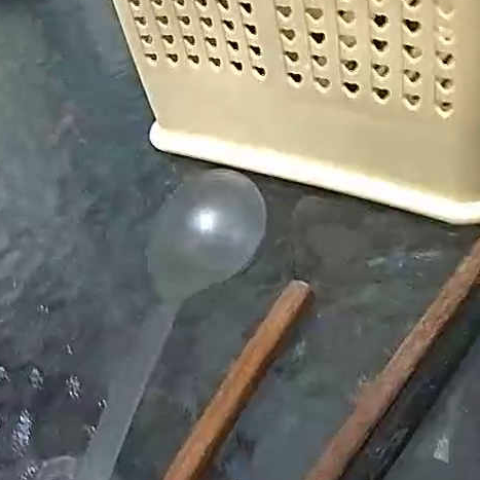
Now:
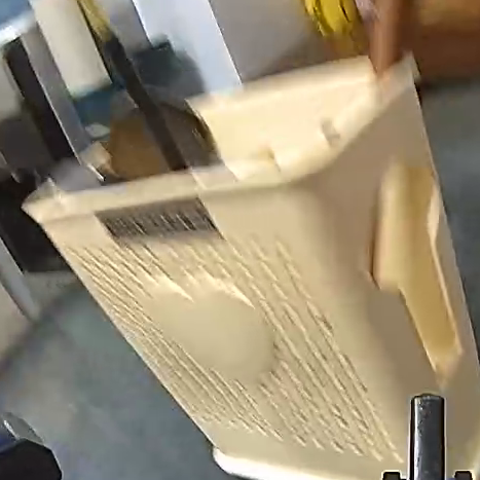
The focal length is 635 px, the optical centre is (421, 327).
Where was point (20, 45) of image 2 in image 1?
out of view
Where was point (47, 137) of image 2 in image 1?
out of view
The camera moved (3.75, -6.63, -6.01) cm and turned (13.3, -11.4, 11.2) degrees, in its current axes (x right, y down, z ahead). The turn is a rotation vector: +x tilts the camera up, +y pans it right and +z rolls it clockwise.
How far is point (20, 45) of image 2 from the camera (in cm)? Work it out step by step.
Match in image 1: out of view, so can't triangulate
Estimated depth ≈ 70.6 cm
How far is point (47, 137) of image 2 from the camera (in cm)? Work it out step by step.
Match in image 1: out of view, so can't triangulate
Estimated depth ≈ 78.8 cm
